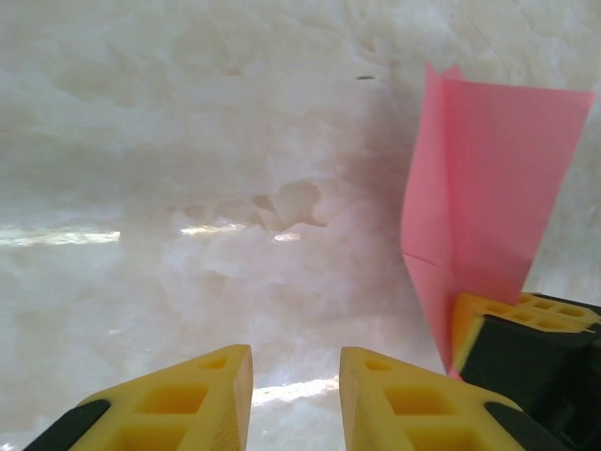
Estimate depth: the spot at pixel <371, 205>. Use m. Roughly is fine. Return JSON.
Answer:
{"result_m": 0.23}
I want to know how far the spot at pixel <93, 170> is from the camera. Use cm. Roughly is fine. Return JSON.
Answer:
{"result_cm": 17}
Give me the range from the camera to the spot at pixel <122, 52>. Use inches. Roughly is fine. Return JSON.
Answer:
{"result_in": 7}
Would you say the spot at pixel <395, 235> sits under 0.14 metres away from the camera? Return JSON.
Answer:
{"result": false}
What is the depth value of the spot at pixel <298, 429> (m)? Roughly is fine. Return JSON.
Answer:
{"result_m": 0.21}
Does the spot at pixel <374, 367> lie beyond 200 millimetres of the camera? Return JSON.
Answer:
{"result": false}
